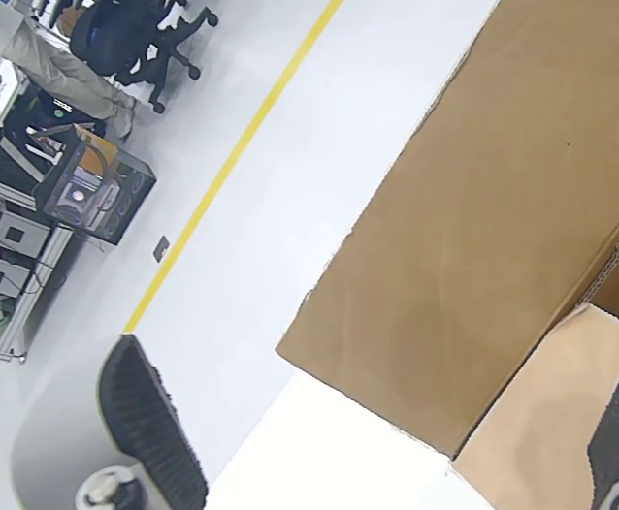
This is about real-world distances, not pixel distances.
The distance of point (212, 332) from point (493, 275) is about 1.689 meters.
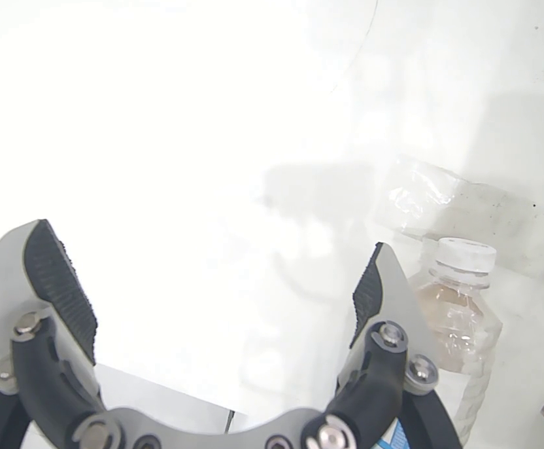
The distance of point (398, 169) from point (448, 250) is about 0.061 meters.
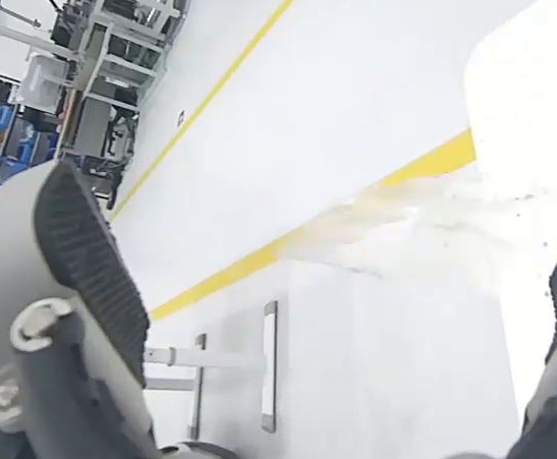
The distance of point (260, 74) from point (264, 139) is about 0.446 meters.
